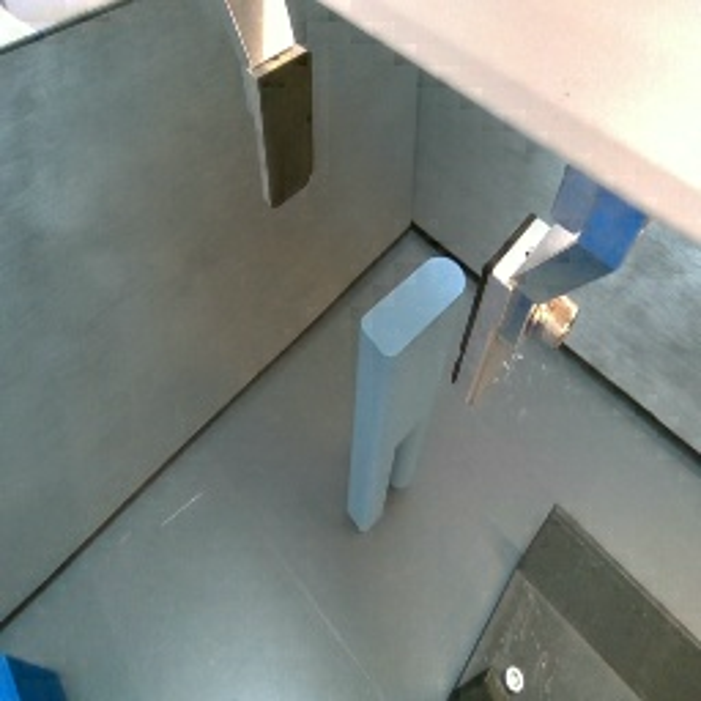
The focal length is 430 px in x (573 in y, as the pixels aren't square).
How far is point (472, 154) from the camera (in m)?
0.39
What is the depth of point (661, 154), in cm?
6.1
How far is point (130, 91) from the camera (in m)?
0.28
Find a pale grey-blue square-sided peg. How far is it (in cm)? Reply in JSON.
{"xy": [406, 343], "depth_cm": 17.3}
